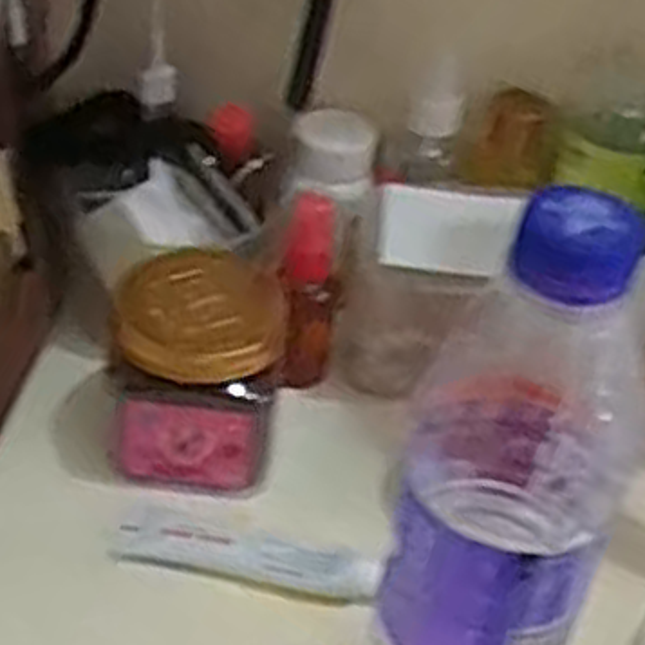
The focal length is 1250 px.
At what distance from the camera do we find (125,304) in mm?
503

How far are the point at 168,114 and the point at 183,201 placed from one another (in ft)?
0.130

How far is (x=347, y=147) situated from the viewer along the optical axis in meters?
0.581

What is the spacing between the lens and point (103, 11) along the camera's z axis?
53.8 cm

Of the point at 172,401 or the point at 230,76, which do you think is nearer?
the point at 172,401

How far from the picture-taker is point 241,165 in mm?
570

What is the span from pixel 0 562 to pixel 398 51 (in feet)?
0.998

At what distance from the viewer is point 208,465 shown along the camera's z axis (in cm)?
51.8

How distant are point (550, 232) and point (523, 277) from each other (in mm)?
17

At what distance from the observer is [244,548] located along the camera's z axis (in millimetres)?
501

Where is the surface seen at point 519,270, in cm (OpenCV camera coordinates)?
(4.9, -1.3, 32.1)

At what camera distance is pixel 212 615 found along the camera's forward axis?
479mm

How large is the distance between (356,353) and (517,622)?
0.227 meters

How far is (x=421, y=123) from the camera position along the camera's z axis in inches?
22.48

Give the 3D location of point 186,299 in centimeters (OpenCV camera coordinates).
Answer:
(-5.5, -0.9, 50.1)

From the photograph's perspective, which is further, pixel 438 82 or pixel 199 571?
pixel 438 82

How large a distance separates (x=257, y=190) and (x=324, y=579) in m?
0.197

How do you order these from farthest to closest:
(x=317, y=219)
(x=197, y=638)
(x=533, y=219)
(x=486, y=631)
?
1. (x=317, y=219)
2. (x=197, y=638)
3. (x=486, y=631)
4. (x=533, y=219)

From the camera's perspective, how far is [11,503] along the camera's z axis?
51.2 centimetres

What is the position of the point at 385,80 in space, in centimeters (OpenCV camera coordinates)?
(2.9, -11.4, 60.2)

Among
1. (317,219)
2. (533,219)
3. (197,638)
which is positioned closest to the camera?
(533,219)

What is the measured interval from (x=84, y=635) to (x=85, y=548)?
4.6cm
